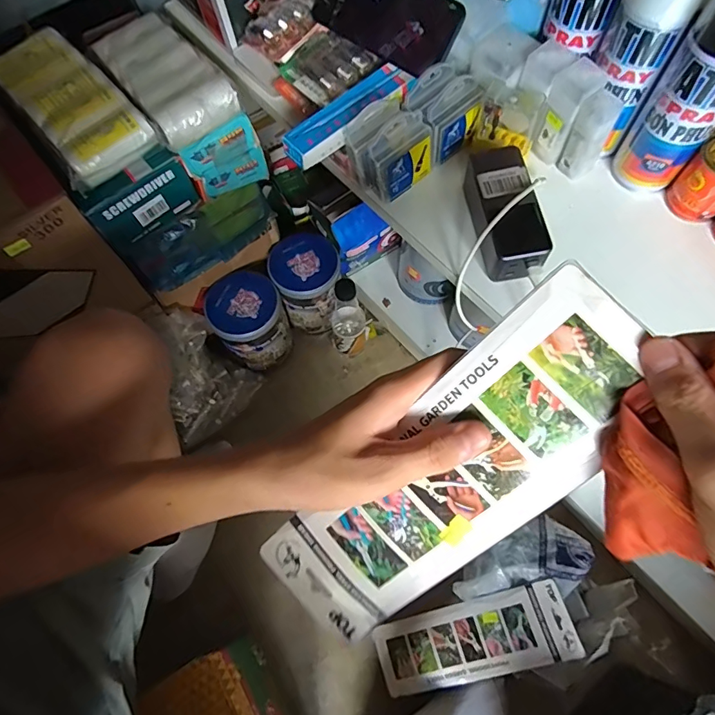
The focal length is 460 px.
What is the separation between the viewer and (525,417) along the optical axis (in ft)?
0.779

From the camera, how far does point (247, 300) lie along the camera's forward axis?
0.711 m

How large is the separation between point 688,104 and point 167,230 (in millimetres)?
559

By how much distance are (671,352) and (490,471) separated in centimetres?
10.4

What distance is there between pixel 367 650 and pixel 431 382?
58.0 cm

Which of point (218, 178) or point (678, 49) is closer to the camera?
point (678, 49)

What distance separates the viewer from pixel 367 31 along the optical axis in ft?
1.679

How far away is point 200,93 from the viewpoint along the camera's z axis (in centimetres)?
49.0

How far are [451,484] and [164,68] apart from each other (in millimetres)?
552

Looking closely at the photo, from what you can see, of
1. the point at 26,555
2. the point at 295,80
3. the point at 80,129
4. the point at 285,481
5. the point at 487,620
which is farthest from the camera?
the point at 487,620

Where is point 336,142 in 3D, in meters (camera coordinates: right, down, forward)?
(-0.023, -0.232, 0.493)

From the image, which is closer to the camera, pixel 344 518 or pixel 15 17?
pixel 344 518

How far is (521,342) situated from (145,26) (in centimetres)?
62.4

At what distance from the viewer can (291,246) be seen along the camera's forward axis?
0.745 meters

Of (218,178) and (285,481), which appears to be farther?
(218,178)

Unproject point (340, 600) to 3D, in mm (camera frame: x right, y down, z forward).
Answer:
(-11, 163, 307)

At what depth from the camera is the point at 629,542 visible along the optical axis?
0.698 feet

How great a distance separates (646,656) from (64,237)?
89.4cm

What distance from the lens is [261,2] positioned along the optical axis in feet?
1.889

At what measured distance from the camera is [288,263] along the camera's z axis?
28.79 inches

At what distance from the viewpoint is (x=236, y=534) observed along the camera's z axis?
73.2 centimetres

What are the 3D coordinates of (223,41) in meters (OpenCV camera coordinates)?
(-0.180, -0.423, 0.614)

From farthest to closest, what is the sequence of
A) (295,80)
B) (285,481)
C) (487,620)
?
1. (487,620)
2. (295,80)
3. (285,481)
